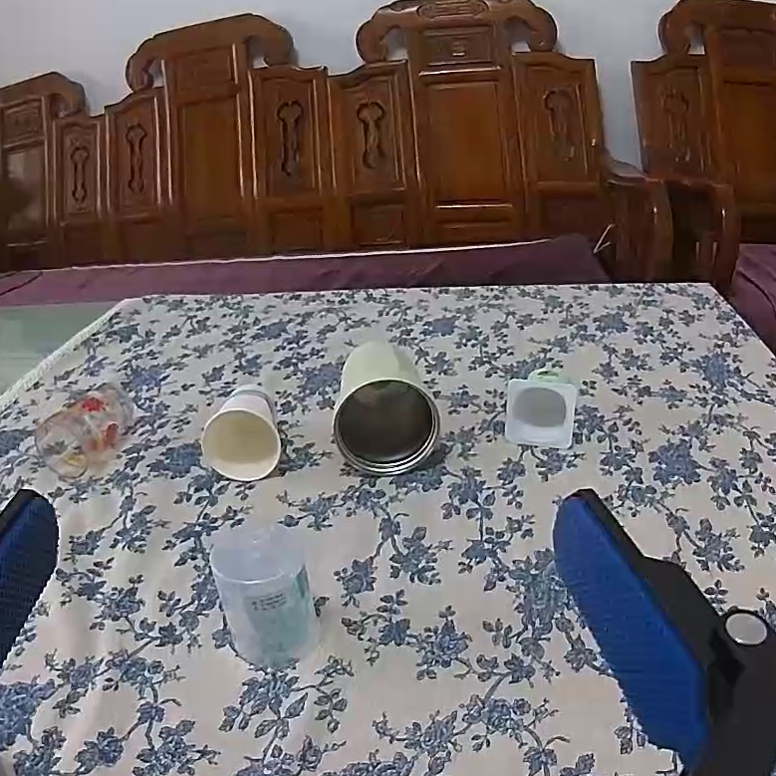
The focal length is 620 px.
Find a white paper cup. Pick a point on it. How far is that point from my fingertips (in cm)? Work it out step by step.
Where the fingertips would meet: pixel (310, 495), depth: about 12.9 cm
White paper cup: pixel (239, 444), depth: about 53.8 cm
Ahead = object depth - fingertip depth = 53.8 - 12.9 = 40.9 cm
Right of the fingertips: about -6.0 cm
Down from the fingertips: about 6.9 cm
Straight-line distance = sqrt(ahead^2 + right^2 + down^2) = sqrt(40.9^2 + (-6.0)^2 + 6.9^2) = 41.9 cm
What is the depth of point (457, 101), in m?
1.458
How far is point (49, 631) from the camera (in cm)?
38.2
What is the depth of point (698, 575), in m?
0.342
